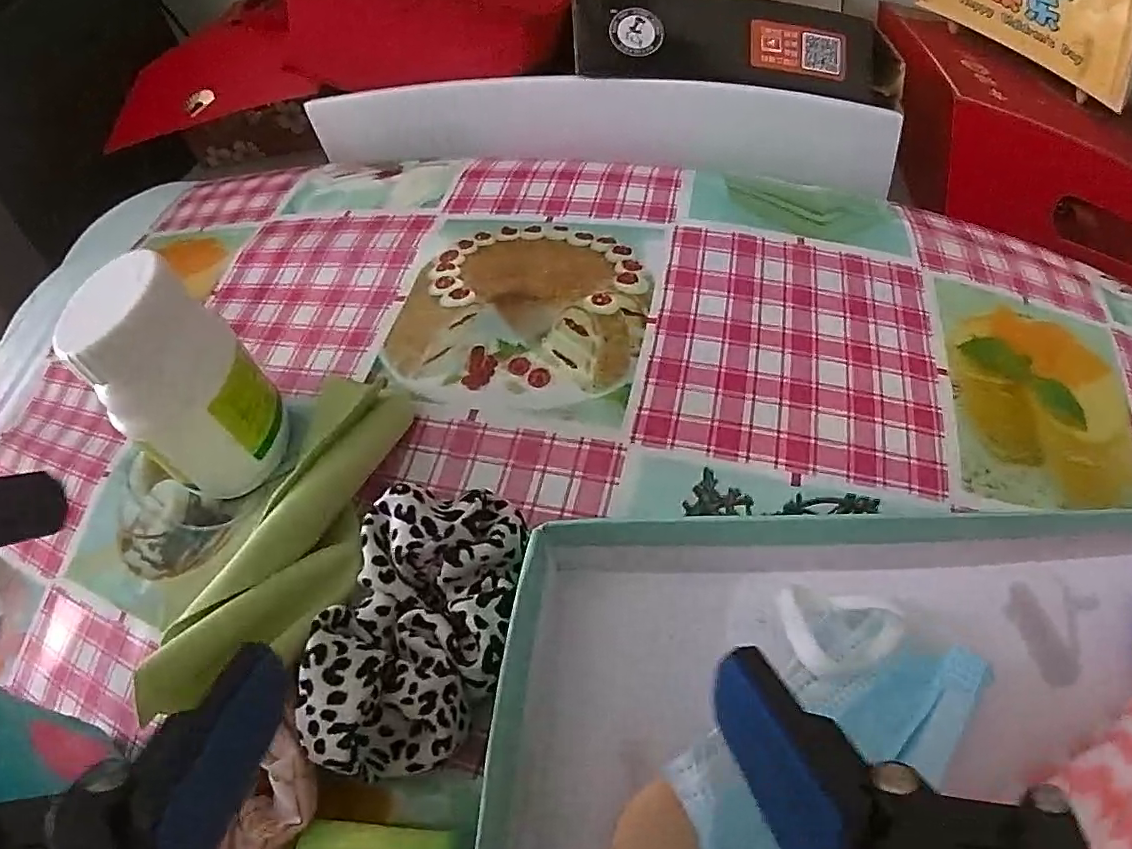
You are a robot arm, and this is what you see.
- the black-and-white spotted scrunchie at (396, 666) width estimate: 2 inches
